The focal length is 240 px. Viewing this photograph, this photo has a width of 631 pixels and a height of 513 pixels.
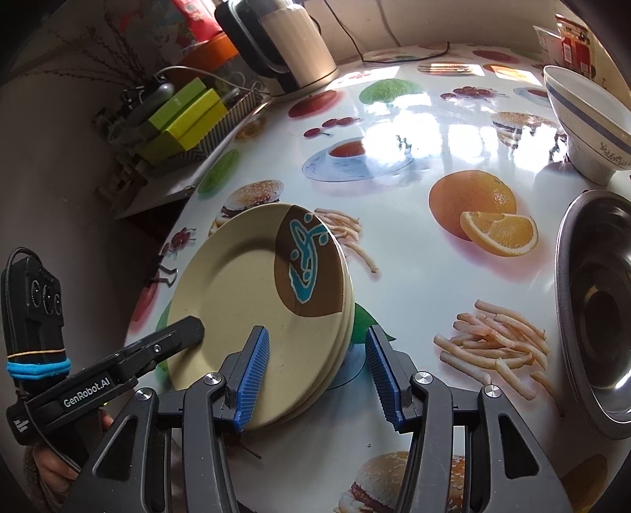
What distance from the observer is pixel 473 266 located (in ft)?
0.38

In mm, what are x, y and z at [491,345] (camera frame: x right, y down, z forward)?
(89, 39, 94)

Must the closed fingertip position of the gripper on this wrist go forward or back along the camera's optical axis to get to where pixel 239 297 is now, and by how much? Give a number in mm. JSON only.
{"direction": "forward", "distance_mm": 23}

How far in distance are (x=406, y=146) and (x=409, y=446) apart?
0.22m

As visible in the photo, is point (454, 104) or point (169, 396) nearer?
point (169, 396)

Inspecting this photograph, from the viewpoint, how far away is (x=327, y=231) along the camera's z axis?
125 millimetres

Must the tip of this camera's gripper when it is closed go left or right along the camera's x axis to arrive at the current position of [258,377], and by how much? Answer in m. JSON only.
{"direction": "left", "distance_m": 0.026}

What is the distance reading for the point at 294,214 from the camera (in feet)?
0.48

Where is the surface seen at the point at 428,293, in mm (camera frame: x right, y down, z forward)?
(63, 14, 123)

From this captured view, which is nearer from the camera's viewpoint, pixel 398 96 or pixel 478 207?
pixel 478 207

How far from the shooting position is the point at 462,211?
13.5 centimetres

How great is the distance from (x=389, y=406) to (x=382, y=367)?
0.66 inches

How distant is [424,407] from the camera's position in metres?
0.06

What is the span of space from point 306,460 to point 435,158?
22.9cm

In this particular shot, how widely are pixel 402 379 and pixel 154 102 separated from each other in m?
0.61

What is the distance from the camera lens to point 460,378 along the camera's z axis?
9.5 centimetres

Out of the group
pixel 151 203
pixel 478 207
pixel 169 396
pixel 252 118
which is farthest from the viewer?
pixel 151 203

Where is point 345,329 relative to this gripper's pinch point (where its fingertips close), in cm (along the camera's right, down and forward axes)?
(1.3, -0.9, -2.4)

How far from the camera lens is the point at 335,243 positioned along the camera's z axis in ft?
0.39

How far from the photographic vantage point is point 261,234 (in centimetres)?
16.1

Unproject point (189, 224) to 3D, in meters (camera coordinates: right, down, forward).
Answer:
(-0.168, -0.059, 0.291)

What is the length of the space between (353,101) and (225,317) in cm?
30.0

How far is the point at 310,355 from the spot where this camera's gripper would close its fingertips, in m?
0.03

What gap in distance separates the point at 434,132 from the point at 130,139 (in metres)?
0.86

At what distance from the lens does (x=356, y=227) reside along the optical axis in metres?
0.17

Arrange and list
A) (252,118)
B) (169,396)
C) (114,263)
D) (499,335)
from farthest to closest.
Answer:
(114,263) → (252,118) → (499,335) → (169,396)
